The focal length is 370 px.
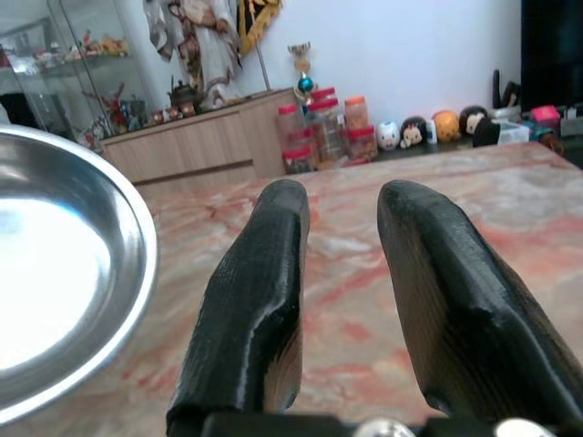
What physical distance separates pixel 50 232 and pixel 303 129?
3.744ft

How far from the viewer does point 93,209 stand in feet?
0.82

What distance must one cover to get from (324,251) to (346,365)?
7.32 inches

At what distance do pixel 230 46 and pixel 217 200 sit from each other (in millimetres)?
896

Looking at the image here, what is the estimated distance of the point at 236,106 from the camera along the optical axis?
1094 millimetres

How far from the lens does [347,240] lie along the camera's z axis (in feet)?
1.49

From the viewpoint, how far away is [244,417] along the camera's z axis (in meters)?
0.05

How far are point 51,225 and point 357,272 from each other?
0.27 m

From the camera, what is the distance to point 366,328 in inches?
11.62

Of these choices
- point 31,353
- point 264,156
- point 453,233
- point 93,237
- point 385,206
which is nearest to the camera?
point 453,233

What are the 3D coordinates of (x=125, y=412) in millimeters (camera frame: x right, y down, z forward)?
(-122, 150, 270)

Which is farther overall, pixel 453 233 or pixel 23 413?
pixel 23 413

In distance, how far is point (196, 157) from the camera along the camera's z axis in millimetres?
1191

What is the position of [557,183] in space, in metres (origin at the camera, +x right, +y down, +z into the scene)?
(0.344, -0.035, 0.471)

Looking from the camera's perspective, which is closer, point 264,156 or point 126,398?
point 126,398

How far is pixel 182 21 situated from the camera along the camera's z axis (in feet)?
4.36

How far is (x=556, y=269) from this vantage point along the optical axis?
310 millimetres

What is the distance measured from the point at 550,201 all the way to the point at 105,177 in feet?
1.53

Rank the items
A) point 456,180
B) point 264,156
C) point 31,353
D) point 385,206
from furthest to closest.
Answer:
point 264,156
point 456,180
point 31,353
point 385,206

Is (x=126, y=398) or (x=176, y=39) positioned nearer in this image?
(x=126, y=398)

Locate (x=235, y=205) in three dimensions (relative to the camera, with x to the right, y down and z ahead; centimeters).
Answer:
(-10.7, -1.1, 71.2)

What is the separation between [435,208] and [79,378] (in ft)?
0.64

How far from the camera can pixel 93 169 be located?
0.24 metres
